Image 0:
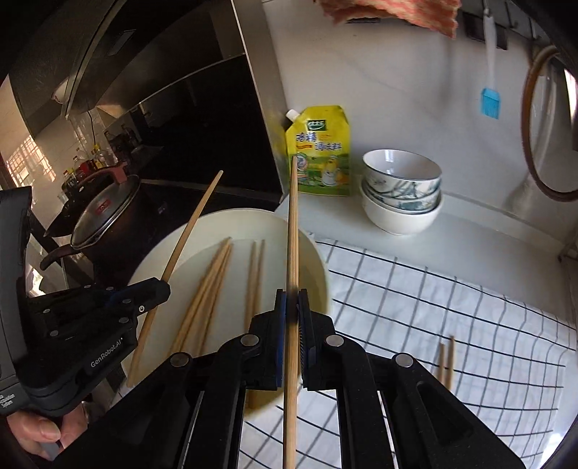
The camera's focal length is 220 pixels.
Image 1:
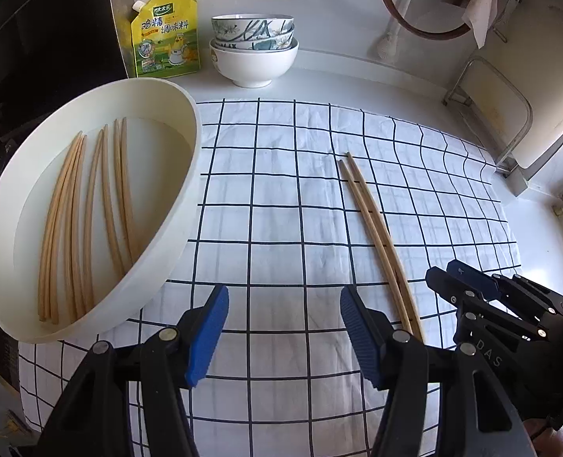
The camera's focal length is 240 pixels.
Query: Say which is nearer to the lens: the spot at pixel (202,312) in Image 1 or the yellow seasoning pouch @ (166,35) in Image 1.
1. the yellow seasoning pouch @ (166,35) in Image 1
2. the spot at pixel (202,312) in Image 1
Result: 2
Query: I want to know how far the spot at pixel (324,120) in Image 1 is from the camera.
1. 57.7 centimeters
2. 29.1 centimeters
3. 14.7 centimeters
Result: 2
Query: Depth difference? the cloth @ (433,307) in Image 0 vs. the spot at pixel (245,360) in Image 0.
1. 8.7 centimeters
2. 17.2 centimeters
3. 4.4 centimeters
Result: 2
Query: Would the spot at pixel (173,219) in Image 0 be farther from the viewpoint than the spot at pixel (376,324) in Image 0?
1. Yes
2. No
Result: 1
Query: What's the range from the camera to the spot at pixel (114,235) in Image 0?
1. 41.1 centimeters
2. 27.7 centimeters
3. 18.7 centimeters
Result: 2
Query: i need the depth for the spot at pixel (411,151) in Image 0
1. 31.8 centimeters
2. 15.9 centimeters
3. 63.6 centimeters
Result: 1
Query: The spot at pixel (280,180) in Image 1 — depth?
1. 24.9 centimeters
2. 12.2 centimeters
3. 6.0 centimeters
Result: 1
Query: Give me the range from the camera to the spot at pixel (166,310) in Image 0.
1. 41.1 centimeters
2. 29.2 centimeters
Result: 2
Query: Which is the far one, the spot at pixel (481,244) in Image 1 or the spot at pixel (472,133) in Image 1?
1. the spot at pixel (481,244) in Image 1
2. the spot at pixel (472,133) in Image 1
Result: 2
